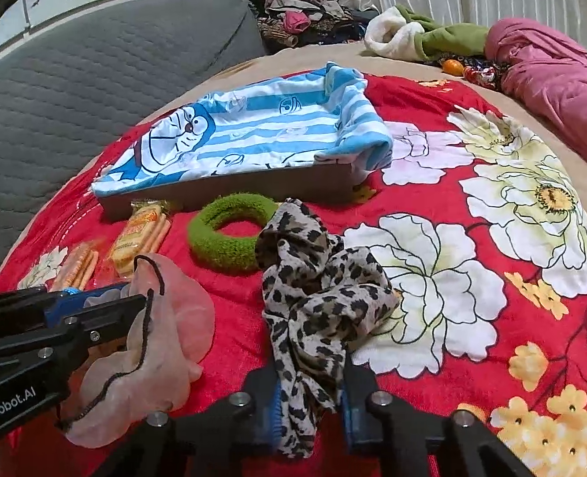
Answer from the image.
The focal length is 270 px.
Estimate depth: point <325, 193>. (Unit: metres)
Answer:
0.206
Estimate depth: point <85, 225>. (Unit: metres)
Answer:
0.295
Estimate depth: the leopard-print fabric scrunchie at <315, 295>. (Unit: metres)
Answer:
0.101
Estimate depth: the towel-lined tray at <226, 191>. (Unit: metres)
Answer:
0.226
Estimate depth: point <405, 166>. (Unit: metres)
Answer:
0.219
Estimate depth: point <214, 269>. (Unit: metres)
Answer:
0.167
